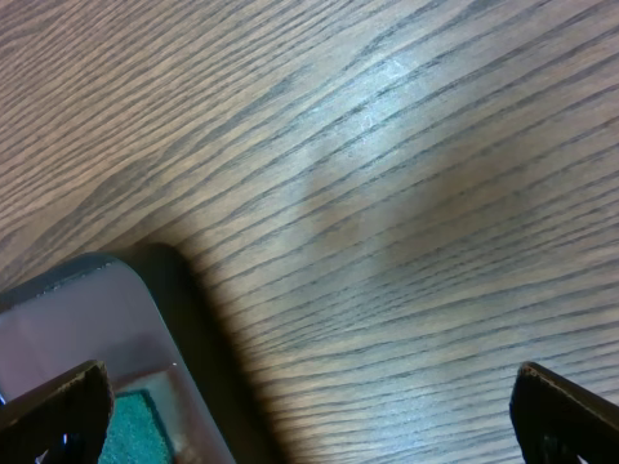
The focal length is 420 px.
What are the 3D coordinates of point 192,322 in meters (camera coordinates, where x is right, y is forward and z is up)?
(-0.057, 0.204, -0.044)

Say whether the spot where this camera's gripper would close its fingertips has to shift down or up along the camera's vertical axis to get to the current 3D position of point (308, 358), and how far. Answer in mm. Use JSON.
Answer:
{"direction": "down", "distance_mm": 31}

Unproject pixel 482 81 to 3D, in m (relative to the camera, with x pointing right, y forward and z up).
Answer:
(0.069, 0.166, 0.060)

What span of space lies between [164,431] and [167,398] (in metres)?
0.024

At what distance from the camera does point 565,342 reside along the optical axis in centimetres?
18.2

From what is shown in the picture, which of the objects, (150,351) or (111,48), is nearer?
(111,48)

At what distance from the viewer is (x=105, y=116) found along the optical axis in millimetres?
210

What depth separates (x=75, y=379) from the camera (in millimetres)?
82

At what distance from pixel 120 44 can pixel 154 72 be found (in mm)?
22

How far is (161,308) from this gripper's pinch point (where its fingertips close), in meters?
0.112

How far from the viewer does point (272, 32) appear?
18.1cm

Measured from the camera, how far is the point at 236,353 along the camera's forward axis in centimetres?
22.5

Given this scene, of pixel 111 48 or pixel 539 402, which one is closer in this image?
pixel 539 402

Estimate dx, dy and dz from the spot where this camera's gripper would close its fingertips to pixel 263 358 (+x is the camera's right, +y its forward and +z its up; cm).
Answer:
(-2.4, 12.7, -3.3)

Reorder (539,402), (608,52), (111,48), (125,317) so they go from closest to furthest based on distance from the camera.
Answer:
(539,402)
(608,52)
(111,48)
(125,317)

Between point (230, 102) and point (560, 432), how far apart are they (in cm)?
17.2

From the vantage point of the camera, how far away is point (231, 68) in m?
0.189

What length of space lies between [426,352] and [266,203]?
10.4cm

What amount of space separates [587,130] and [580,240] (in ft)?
0.145

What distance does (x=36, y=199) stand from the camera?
23.3 cm

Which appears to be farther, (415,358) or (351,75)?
(415,358)

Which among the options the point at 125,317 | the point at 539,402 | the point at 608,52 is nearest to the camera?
the point at 539,402

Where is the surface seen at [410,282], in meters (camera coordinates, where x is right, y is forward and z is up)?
(0.047, 0.193, -0.023)

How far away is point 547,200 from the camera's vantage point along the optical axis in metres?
0.171

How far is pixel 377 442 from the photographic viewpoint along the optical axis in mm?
217

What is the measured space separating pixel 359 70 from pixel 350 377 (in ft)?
0.480

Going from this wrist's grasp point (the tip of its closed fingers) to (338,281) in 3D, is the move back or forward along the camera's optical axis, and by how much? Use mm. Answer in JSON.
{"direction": "forward", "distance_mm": 106}
